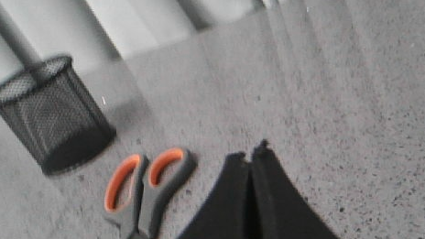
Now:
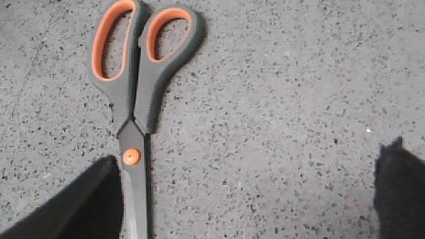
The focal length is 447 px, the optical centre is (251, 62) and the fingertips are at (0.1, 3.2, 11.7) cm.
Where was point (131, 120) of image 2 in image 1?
[136, 233]
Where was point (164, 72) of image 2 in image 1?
[162, 192]
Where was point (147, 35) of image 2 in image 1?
[149, 173]
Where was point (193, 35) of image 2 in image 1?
[185, 162]
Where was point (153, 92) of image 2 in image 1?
[154, 207]
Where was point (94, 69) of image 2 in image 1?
[107, 206]
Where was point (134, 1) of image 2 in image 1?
[138, 154]
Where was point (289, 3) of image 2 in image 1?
[259, 126]
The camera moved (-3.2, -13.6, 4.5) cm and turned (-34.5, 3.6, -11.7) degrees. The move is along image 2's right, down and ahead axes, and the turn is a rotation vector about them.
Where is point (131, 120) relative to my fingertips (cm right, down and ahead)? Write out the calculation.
Same point in image 1: (136, 233)
Lens distortion: small
With the camera's turn undone = (136, 233) rotated by (34.5, -3.6, 11.7) degrees = (104, -74)
Parallax in y = -74 - 120 = -194 px
Pixels from centre = -74 - 62 = -136 px
Depth = (focal length * move down - pixels from centre * move ahead) / parallax = (447 * (-13.6) - (-136) * 4.5) / (-194) = (-6079.2 - (-612)) / (-194) = -5467.2 / (-194) = 28.2 cm
Right of the camera = (x - centre x) * depth / focal length = (131 - 251) * 28.2 / 447 = -7.6 cm
Down from the camera = (y - centre y) * depth / focal length = (120 - 62) * 28.2 / 447 = 3.7 cm
Offset = (right, down, depth) - fingertips = (-7.6, 3.7, 28.2) - (0.1, 3.2, 11.7) = (-7.7, 0.5, 16.5) cm
If I closed now, would that point be between the fingertips? no
